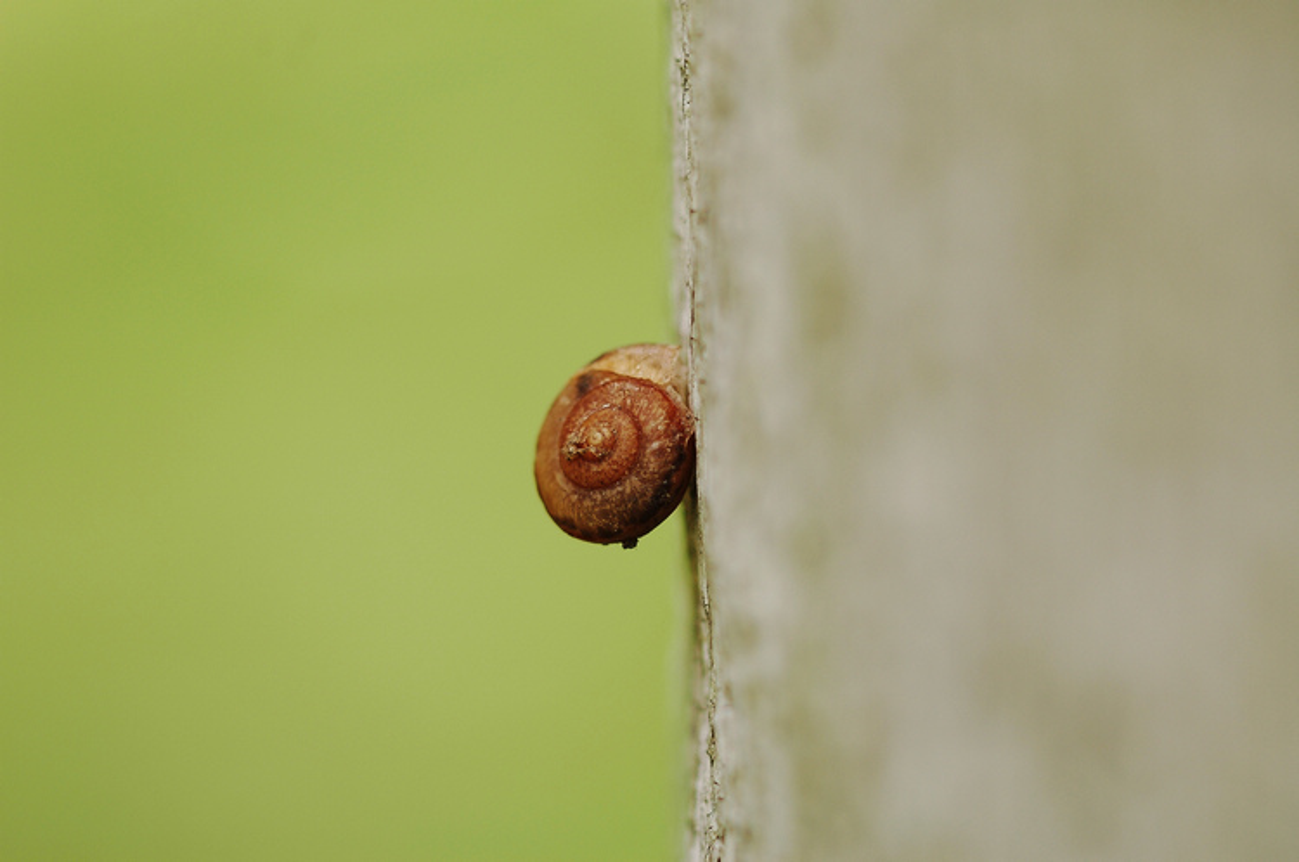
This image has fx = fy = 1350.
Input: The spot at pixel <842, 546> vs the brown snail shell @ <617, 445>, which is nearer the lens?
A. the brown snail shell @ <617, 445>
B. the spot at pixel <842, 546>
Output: B. the spot at pixel <842, 546>
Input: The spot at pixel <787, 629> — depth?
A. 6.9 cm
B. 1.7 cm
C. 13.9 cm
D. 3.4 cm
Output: A. 6.9 cm
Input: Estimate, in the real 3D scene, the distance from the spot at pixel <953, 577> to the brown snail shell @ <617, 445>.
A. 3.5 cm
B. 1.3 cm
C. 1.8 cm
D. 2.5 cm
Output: A. 3.5 cm
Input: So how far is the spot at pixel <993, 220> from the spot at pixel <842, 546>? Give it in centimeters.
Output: 1.7 cm.
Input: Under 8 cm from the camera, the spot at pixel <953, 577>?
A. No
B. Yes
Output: B. Yes
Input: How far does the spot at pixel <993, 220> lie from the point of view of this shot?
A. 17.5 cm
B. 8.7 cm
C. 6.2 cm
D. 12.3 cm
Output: C. 6.2 cm
